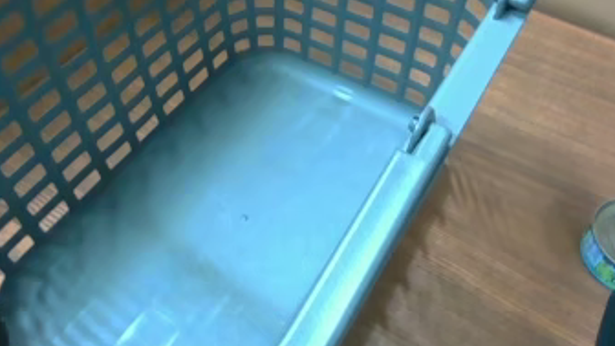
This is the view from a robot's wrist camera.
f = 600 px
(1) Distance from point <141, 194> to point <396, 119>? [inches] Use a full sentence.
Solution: The distance of point <396, 119> from point <141, 194> is about 9.5 inches.
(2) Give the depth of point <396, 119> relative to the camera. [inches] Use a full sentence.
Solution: The z-distance from the camera to point <396, 119> is 22.1 inches.
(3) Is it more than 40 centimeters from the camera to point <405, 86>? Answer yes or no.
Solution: Yes.
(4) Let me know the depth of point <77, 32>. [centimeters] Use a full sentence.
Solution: Seen from the camera, point <77, 32> lies at a depth of 41.3 centimeters.
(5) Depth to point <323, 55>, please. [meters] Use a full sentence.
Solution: In this image, the depth of point <323, 55> is roughly 0.584 meters.
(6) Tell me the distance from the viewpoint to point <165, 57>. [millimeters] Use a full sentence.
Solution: The z-distance from the camera to point <165, 57> is 524 millimeters.
